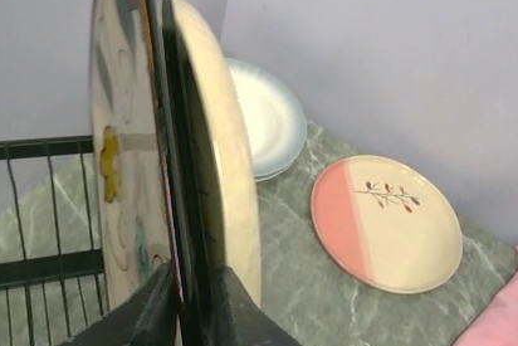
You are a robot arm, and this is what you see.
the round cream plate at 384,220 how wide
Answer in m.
approximately 0.209 meters
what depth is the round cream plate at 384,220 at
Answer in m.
approximately 0.653 meters
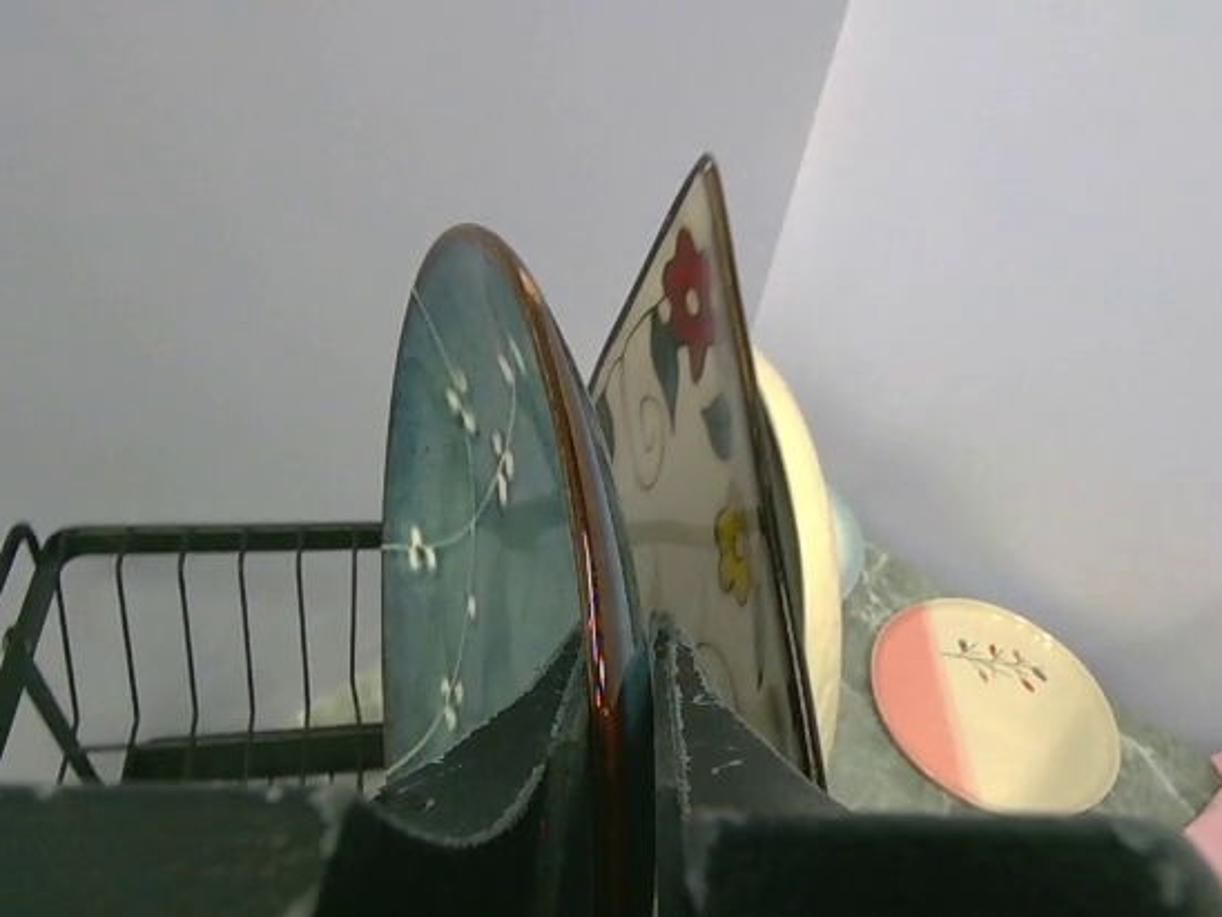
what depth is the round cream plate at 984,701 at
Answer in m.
approximately 0.712 meters
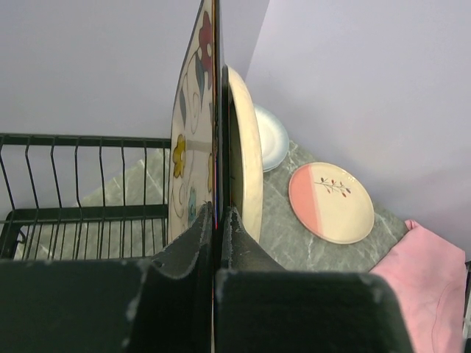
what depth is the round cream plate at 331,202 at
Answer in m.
approximately 0.660 meters
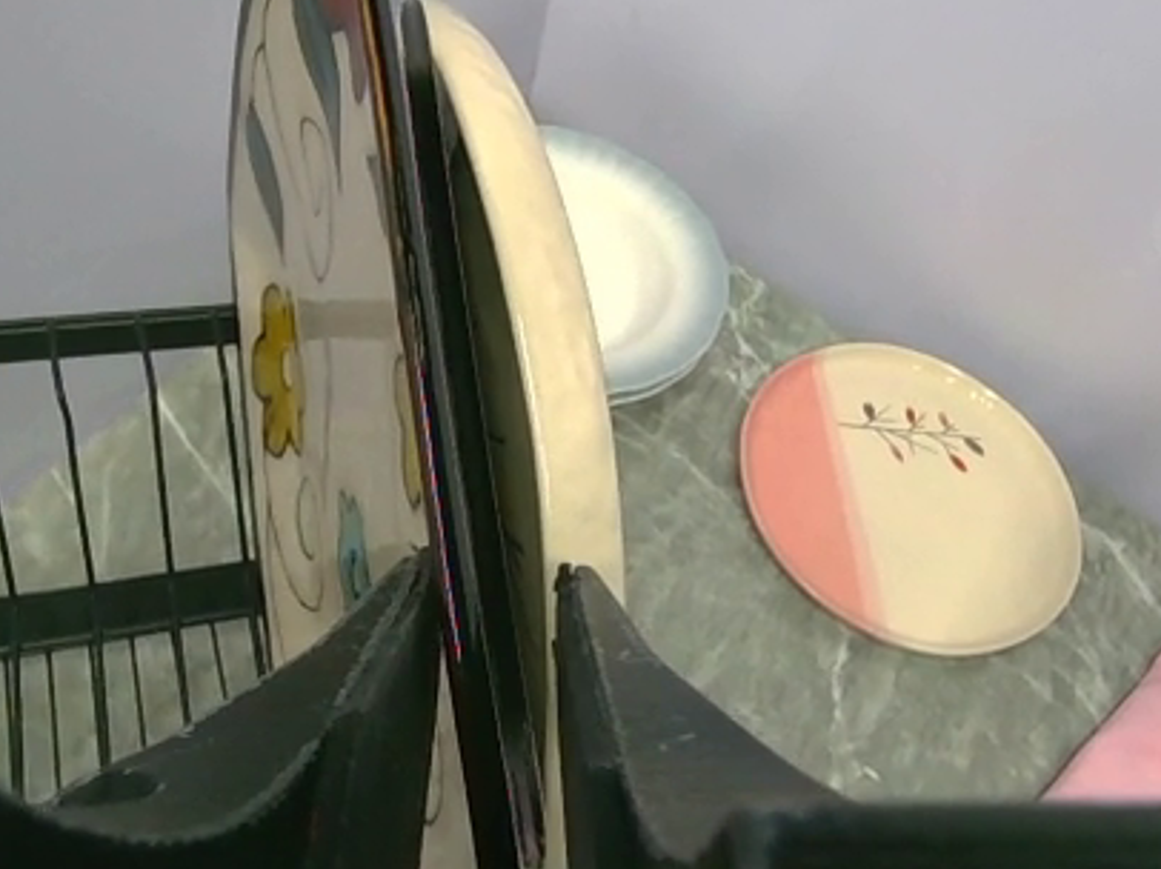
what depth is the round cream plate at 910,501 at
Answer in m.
approximately 0.655 meters
